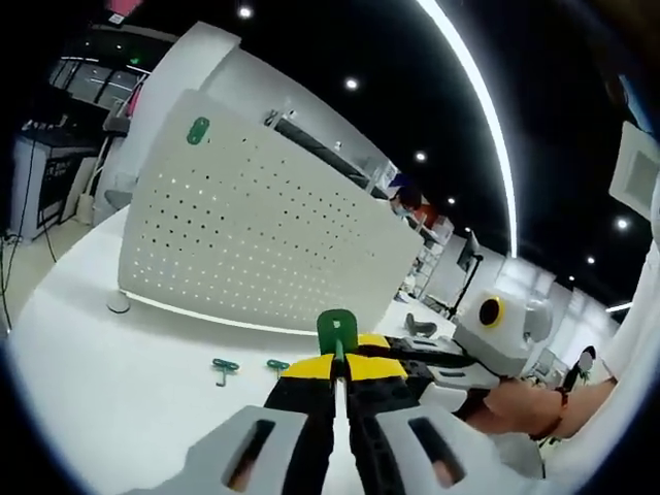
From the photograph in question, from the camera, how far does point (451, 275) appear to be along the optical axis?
15.819 ft

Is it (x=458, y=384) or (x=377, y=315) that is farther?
(x=377, y=315)

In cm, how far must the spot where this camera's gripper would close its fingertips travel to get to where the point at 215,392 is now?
24.4

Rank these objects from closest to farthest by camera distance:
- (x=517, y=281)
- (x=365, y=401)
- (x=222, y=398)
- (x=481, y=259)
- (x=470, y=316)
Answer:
(x=365, y=401) < (x=470, y=316) < (x=222, y=398) < (x=481, y=259) < (x=517, y=281)

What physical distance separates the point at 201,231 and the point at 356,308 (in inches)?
17.46

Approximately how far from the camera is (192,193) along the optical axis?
11.01 inches

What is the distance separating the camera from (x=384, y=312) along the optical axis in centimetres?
68.6

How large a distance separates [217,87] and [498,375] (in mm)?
3043

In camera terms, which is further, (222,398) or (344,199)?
(344,199)

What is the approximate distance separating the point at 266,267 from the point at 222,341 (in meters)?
0.168

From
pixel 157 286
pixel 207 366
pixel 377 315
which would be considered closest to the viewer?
pixel 207 366

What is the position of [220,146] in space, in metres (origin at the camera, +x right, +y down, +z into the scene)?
(-0.180, -0.165, 0.276)

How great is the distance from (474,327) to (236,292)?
15.31 inches

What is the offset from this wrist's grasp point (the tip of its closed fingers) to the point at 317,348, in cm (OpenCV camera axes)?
(-4.2, 17.9, 36.4)

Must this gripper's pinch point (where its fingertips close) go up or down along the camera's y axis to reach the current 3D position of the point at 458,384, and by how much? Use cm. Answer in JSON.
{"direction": "down", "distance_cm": 3.5}

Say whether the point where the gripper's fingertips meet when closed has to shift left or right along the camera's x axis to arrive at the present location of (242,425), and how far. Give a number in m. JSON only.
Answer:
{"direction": "left", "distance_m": 0.026}

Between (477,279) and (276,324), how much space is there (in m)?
5.861

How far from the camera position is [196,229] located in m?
0.304

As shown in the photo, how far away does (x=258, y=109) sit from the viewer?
2.159 metres

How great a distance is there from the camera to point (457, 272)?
4.765 metres

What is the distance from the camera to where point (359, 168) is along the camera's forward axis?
8.911ft

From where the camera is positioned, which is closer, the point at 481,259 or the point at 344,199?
the point at 344,199

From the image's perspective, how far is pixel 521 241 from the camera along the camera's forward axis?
3.792 m

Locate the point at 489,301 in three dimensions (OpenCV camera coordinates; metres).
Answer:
(0.130, 0.041, 0.148)

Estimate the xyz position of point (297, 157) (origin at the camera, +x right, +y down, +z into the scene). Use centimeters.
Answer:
(-6.7, -16.7, 35.3)

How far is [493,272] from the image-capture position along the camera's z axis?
464.5cm

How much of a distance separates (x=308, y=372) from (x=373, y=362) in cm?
3.0
